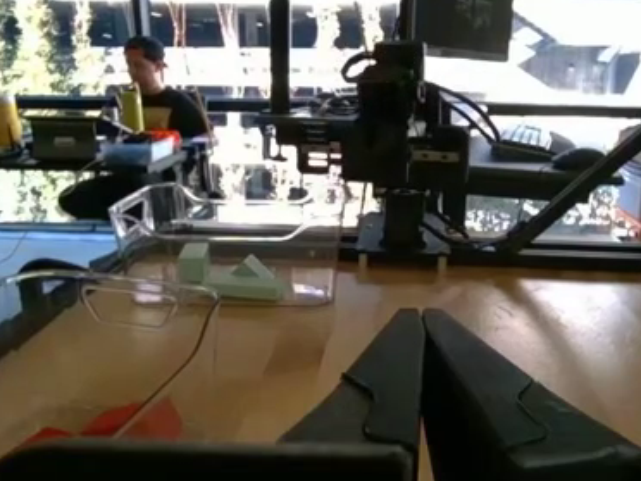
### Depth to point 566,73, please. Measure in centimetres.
325 cm

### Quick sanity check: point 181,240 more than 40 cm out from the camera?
yes

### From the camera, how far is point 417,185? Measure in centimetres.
62 cm

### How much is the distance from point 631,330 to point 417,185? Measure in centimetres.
28 cm

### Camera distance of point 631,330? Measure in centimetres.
57 cm

